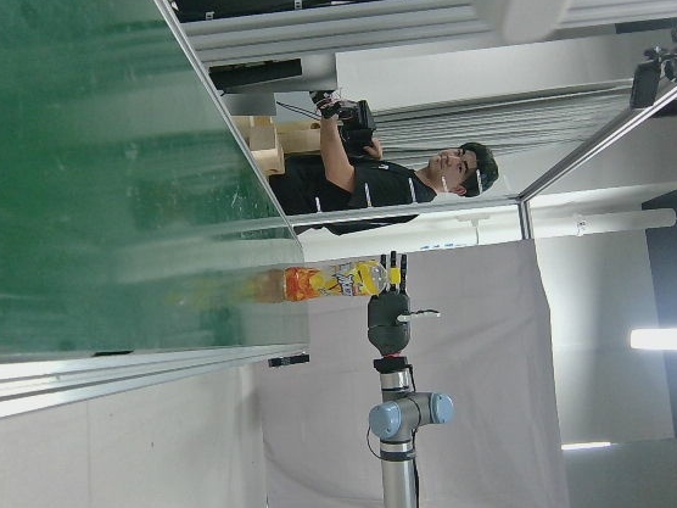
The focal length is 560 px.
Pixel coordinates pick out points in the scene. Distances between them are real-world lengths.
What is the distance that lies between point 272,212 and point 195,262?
55.9 cm

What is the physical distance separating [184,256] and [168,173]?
6.2 centimetres

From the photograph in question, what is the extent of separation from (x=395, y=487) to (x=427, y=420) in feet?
0.561

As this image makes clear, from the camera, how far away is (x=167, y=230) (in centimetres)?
37.5

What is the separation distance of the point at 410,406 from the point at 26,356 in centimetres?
121.1

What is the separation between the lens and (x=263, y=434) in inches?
70.23

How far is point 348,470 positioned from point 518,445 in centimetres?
53.3

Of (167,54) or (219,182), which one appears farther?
(219,182)

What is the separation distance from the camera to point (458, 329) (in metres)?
1.839

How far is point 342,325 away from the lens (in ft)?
6.053

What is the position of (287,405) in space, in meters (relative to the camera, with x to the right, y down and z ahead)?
(-0.162, 0.485, 1.796)

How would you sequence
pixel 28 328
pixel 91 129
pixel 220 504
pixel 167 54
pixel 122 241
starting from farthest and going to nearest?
1. pixel 220 504
2. pixel 167 54
3. pixel 122 241
4. pixel 91 129
5. pixel 28 328

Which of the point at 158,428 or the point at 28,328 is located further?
the point at 158,428

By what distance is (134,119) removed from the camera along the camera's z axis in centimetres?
33.0

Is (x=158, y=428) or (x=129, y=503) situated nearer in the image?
(x=129, y=503)

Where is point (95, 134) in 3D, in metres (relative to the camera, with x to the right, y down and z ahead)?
(-0.119, -0.059, 0.273)

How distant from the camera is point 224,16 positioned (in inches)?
27.28

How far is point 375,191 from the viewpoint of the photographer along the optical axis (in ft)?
7.045

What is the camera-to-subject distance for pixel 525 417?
1.780 meters

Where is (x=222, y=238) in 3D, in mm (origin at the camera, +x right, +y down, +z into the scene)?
(-115, -16, 550)

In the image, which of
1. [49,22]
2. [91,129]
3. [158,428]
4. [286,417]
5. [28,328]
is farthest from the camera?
[286,417]

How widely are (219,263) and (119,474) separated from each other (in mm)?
390

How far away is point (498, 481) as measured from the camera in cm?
174.3
